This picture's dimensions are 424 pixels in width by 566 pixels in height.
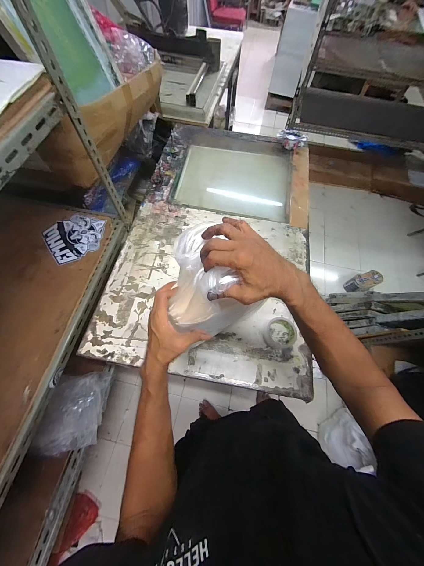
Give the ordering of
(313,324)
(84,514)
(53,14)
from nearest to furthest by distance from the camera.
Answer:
(313,324) → (53,14) → (84,514)

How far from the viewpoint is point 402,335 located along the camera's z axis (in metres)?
0.894

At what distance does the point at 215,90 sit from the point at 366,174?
1766mm

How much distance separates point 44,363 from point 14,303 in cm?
25.9

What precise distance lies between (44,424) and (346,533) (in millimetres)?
920

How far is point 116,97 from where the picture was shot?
67.1 cm

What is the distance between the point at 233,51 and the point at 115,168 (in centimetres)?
129.6

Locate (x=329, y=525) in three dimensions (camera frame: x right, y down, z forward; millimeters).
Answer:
(220, 452, 386)

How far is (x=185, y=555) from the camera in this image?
179 millimetres

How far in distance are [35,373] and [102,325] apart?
197 millimetres

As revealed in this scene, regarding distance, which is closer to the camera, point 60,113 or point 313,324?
point 313,324

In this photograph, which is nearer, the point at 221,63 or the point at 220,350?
the point at 220,350

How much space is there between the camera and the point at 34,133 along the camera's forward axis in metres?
0.408

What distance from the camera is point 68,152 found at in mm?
650

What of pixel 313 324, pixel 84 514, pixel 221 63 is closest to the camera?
pixel 313 324

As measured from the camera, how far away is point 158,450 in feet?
1.086

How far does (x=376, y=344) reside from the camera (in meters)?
1.029

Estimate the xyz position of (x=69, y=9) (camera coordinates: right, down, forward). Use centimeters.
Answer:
(-46.9, -90.0, 68.0)

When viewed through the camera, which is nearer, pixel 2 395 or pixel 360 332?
pixel 2 395

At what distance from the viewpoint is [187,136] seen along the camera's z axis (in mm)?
1076

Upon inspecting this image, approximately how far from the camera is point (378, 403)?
0.973 feet

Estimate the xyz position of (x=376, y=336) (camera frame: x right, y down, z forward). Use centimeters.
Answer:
(81.5, 26.5, 102.4)

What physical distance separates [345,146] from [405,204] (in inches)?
32.10
